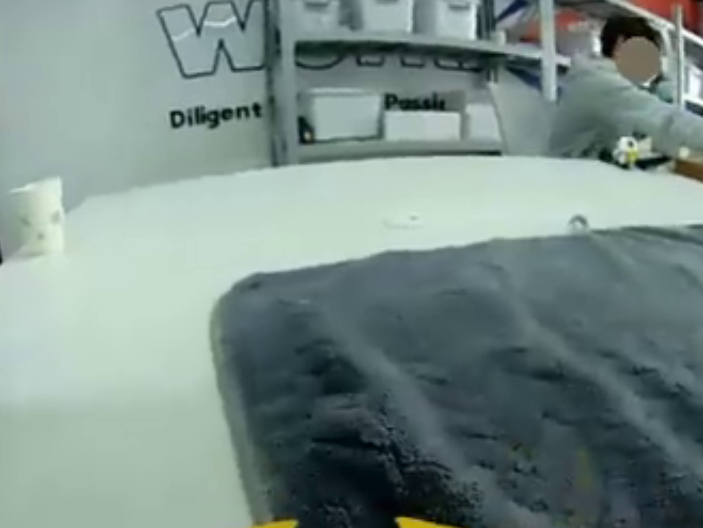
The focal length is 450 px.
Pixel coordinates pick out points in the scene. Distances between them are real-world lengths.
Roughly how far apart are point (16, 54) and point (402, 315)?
8.923 ft

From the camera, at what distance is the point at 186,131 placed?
240.1 cm

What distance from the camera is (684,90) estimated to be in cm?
277.4

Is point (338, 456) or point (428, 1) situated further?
point (428, 1)

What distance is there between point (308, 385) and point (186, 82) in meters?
2.571

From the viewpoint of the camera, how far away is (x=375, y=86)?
268.7cm

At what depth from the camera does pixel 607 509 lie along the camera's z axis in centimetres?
10.6

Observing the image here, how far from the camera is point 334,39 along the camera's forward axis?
1.952m

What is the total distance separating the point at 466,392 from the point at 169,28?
8.769 feet

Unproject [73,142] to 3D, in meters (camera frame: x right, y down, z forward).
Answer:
(-1.519, -0.726, 2.118)

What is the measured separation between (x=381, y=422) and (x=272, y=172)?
81.5 cm

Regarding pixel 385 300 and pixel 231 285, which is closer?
pixel 385 300

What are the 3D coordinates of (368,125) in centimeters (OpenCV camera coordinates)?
(9.3, -75.1, 236.7)

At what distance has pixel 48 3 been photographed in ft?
5.872

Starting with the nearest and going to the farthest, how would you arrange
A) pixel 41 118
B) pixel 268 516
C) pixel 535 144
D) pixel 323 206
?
1. pixel 268 516
2. pixel 323 206
3. pixel 535 144
4. pixel 41 118

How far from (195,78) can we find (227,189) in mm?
1970

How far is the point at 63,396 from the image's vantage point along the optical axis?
7.30 inches

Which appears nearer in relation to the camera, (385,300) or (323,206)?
(385,300)

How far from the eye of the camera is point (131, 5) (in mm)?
2036

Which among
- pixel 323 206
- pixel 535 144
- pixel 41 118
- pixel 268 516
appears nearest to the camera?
pixel 268 516

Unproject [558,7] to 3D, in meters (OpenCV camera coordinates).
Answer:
(1.568, -2.018, 2.817)

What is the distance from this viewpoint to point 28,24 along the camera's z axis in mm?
1777

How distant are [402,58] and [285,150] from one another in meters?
1.094
